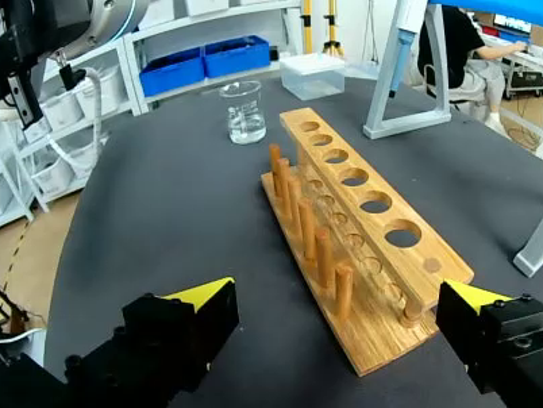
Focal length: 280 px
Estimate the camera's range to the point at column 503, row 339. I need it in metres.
0.054
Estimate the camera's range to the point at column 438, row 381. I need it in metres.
0.142
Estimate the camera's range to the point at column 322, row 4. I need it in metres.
1.910
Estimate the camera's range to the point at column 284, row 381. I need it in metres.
0.173
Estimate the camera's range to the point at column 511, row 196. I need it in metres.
0.247
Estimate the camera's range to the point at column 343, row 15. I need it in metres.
2.013
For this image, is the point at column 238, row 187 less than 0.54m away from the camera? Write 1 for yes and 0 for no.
1
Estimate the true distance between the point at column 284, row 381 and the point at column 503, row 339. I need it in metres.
0.157
